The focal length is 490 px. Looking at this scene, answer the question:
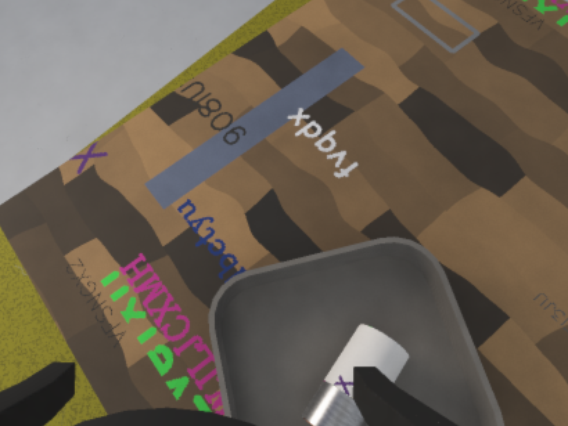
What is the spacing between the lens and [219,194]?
0.933 ft

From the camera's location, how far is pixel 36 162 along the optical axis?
1093mm

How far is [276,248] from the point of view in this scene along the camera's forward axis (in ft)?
0.885

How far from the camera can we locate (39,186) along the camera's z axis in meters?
0.292

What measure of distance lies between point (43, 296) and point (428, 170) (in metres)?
0.227

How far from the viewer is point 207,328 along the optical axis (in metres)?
0.254

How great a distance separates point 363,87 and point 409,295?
13.3cm

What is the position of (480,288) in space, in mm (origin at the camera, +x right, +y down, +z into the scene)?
(100, 39, 257)

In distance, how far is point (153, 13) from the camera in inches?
49.55

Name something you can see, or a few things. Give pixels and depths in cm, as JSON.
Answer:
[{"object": "battery", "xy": [337, 387], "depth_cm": 21.4}, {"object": "tray", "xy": [311, 328], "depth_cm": 24.9}]

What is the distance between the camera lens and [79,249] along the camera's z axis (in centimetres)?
27.4

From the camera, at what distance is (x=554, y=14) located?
0.326m

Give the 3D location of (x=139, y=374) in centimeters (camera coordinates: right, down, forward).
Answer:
(-7.4, 8.2, 24.6)
